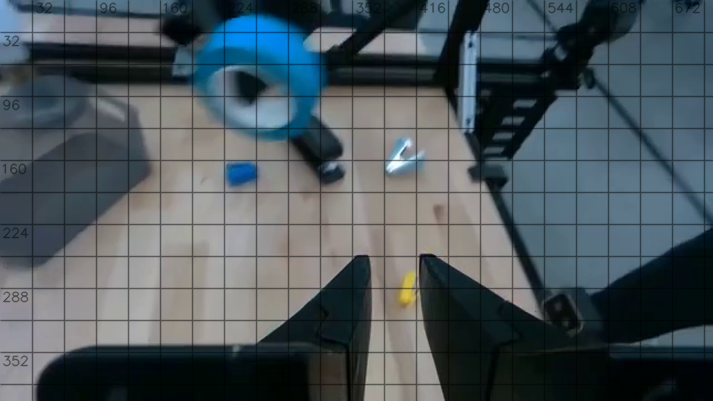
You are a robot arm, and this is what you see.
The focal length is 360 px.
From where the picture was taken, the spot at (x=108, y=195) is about 15.9 inches away.
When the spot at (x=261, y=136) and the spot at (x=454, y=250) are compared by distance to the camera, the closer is the spot at (x=261, y=136).
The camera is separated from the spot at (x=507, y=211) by 19.5 inches.
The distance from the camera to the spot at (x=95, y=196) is 15.3 inches.
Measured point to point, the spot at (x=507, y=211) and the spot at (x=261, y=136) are 15.4 inches apart.
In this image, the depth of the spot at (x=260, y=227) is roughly 16.9 inches.
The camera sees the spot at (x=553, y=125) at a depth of 78.8 inches.
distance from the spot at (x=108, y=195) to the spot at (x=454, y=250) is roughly 16.1 inches
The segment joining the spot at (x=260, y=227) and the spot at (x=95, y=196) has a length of 7.0 inches.
